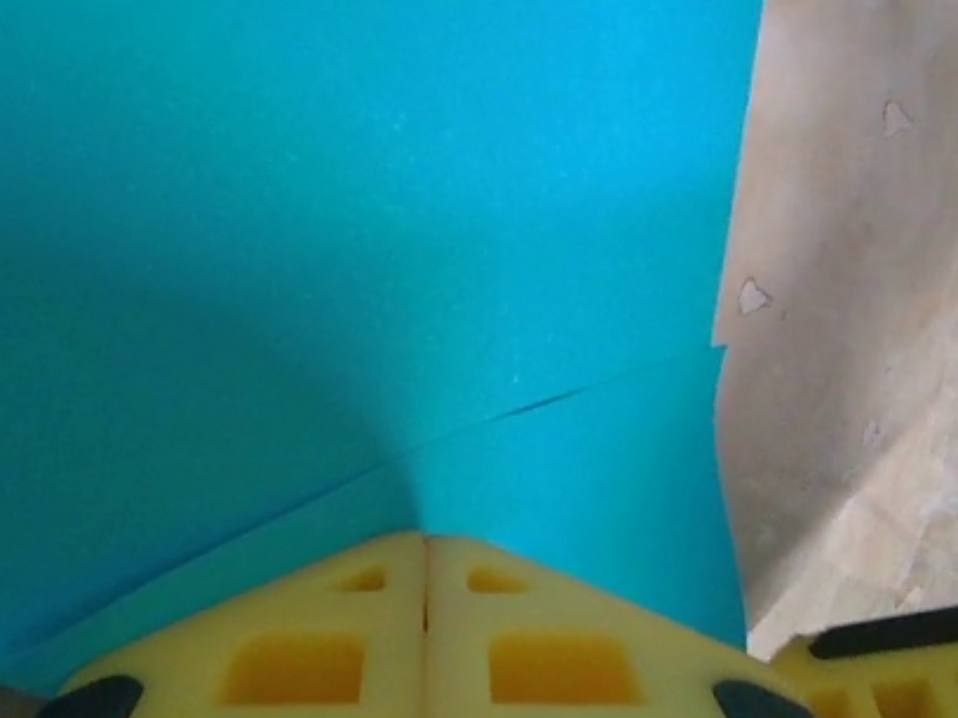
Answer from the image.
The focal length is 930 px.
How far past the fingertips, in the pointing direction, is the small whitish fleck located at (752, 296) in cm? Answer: 5.3 cm
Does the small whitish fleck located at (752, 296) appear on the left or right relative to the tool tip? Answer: right
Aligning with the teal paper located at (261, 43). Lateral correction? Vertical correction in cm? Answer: left by 1.3 cm, up by 5.5 cm
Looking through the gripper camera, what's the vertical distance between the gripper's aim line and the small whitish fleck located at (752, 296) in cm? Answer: up by 0.4 cm
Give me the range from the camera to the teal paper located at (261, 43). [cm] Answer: 7.1 cm
